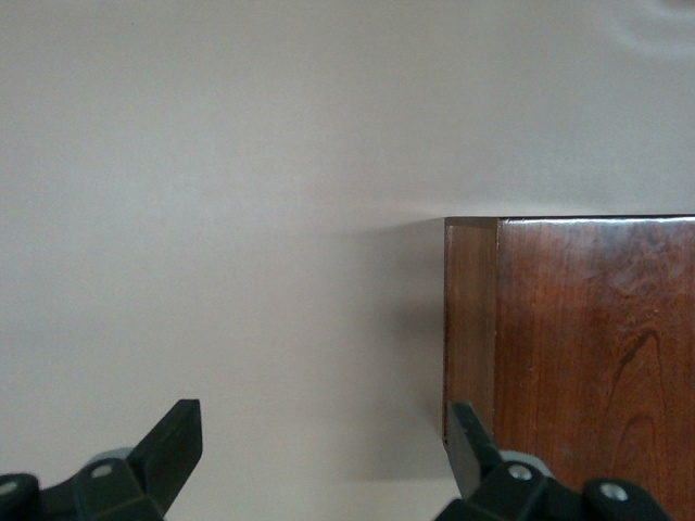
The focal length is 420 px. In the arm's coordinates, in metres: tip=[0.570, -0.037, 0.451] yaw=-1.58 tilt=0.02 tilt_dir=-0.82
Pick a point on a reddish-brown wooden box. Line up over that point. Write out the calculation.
Reddish-brown wooden box: at (570, 312)
Going straight down, the gripper lands at: (339, 284)
Error right in the picture ≈ 0.231 m
Error up in the picture ≈ -0.007 m
Picture right, in the arm's axes = (cos(yaw), sin(yaw)) = (cos(-1.58), sin(-1.58)) = (-0.009, -1.000)
Picture up, in the arm's axes = (-sin(yaw), cos(yaw)) = (1.000, -0.009)
Move = error right * picture right + error up * picture up = 0.231 * (-0.009, -1.000) + (-0.007) * (1.000, -0.009) = (-0.009, -0.231) m
New position = tip + move = (0.570, -0.037) + (-0.009, -0.231) = (0.561, -0.268) m
Length of the move = sqrt((-0.009)^2 + (-0.231)^2) = 0.231 m
Lined up before moving (within 0.02 m)? 0.231 >= 0.02, so no
